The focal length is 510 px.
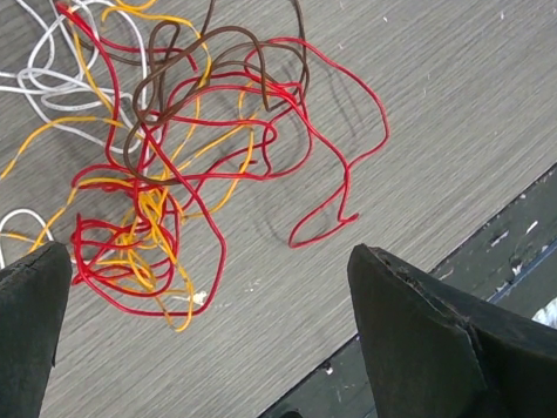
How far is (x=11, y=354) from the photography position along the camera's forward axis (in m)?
0.100

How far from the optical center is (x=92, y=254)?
0.834ft

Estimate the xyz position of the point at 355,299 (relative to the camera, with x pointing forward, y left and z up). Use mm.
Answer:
(147, -21, -26)

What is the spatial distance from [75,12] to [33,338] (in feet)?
0.554

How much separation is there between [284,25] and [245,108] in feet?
0.163

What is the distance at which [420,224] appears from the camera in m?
0.359

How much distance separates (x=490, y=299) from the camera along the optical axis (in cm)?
41.0

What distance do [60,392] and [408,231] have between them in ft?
0.786

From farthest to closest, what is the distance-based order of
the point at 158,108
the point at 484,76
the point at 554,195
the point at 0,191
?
the point at 554,195, the point at 484,76, the point at 158,108, the point at 0,191

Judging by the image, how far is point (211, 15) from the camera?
0.250 m

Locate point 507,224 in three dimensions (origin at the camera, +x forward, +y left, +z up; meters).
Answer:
(0.399, -0.170, -0.011)

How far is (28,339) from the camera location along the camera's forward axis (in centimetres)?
10.9

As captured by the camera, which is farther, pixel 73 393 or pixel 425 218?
pixel 425 218

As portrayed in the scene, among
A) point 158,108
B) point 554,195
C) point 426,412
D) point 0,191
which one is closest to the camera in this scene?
point 426,412

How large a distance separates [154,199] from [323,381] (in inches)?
7.52

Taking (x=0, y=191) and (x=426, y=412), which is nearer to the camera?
(x=426, y=412)

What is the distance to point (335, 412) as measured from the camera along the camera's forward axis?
1.198ft

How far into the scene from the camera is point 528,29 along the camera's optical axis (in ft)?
1.178

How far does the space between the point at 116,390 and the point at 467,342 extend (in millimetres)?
247

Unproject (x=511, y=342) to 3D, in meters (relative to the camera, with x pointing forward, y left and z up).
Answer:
(0.078, -0.034, -0.019)

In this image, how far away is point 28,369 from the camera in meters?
0.110

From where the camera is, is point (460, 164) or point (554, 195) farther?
point (554, 195)

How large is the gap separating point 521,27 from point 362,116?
13.8 centimetres
